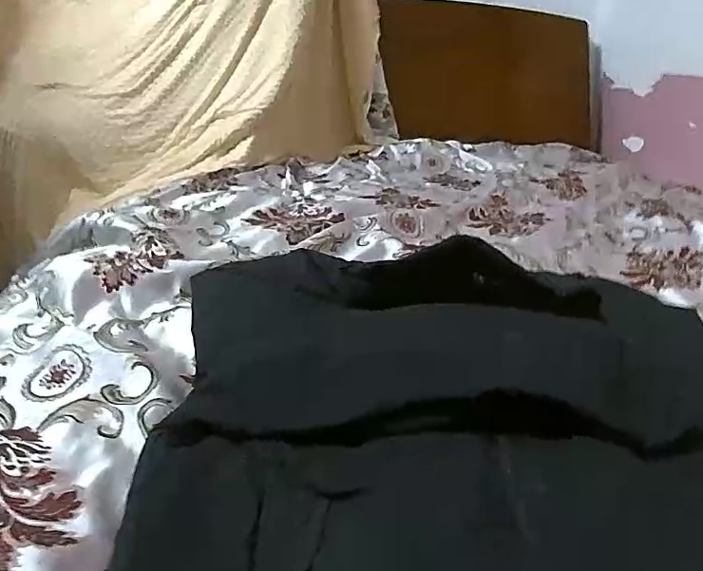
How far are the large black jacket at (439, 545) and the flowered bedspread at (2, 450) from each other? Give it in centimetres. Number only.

30.9

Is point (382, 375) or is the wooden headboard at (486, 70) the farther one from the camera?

wooden headboard at (486, 70)

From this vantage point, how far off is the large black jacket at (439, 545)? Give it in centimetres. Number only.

27.5

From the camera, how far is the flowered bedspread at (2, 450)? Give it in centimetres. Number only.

35.4

